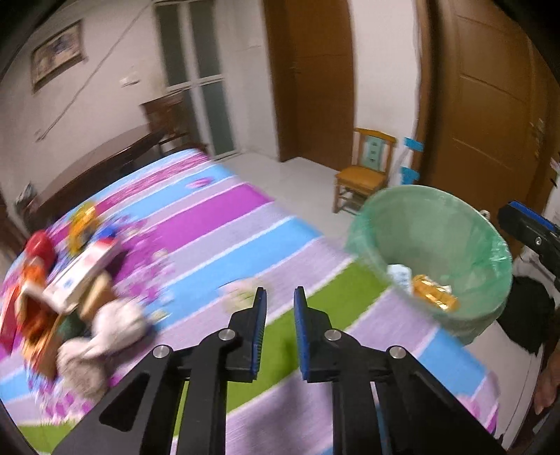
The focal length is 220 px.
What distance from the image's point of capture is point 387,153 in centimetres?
111.0

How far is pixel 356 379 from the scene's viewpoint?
5.3 cm

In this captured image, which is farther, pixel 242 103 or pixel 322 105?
pixel 242 103

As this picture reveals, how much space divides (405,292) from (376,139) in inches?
48.53

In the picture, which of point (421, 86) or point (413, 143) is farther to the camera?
point (413, 143)

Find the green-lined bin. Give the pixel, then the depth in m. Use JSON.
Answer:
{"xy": [434, 224], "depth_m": 0.298}

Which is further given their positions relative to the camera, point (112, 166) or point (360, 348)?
point (112, 166)

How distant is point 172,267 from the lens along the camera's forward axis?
0.211 meters

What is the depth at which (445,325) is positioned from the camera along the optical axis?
5.60 inches

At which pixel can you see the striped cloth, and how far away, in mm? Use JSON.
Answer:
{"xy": [217, 224], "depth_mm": 259}

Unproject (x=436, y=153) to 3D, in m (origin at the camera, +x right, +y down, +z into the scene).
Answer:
(0.964, -0.522, 0.993)

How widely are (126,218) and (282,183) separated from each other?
150.4 centimetres

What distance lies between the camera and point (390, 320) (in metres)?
0.148

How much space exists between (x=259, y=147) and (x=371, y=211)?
222.0 centimetres

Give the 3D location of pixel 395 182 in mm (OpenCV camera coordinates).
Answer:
(724, -347, 1183)

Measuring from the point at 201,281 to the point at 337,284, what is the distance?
0.415ft

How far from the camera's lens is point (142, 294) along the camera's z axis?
7.31 inches

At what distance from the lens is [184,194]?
1.073ft

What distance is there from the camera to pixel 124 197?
0.360m
